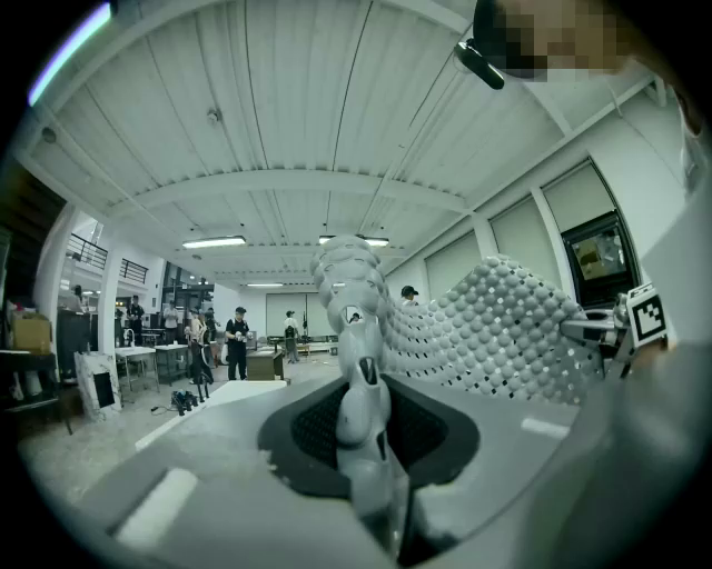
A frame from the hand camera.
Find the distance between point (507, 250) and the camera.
1.89 m.
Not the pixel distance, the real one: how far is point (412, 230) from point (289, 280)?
3.67 m.
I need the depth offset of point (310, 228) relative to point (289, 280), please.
-1.98 m.
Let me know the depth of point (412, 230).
3.12 m.
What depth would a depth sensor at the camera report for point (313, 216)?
2.48 m.
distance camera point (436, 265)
3.35 m.
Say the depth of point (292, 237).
3.06 m.
